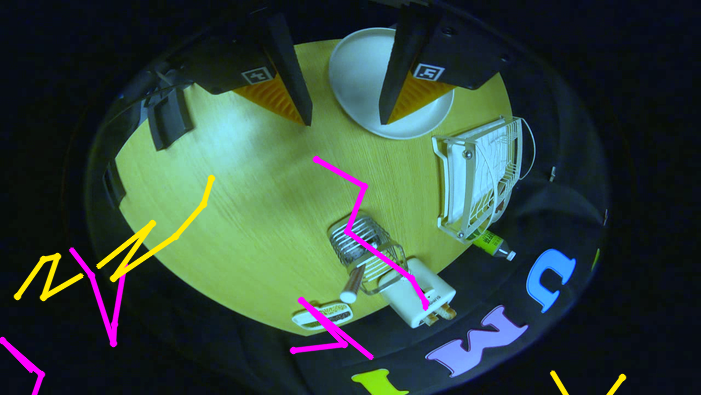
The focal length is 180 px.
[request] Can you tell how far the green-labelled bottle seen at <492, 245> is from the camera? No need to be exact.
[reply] about 33 centimeters
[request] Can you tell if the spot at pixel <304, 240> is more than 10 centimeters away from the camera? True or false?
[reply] true
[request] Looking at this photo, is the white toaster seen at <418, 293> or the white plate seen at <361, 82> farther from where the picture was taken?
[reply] the white toaster
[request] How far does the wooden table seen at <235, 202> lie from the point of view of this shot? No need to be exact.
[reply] about 18 centimeters
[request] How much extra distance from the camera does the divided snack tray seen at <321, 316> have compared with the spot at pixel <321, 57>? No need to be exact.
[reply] about 17 centimeters
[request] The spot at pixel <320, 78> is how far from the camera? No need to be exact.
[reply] about 17 centimeters
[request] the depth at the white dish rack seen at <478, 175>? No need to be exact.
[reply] about 35 centimeters
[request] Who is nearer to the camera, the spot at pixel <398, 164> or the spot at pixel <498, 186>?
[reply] the spot at pixel <398, 164>
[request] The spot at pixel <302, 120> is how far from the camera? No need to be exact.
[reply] about 13 centimeters
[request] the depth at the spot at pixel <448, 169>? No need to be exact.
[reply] about 28 centimeters
